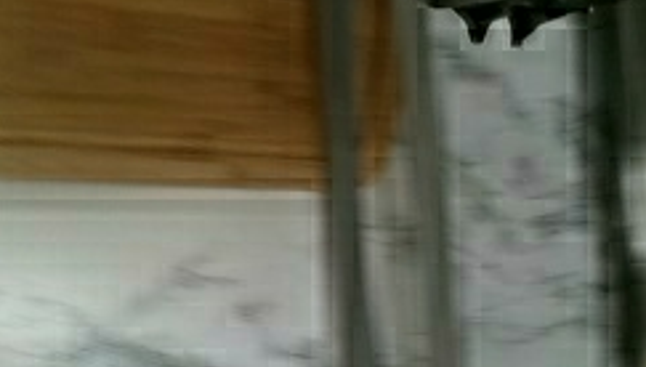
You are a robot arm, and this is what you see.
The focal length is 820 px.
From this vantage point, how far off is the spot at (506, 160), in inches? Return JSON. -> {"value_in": 18.8}
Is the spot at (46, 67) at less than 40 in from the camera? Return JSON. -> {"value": true}
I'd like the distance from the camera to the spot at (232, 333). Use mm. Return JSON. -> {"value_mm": 413}
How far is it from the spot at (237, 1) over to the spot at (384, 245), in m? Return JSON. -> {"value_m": 0.151}
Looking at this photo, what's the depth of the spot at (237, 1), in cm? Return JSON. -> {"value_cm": 41.0}
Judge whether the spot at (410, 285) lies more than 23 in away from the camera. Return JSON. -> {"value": false}
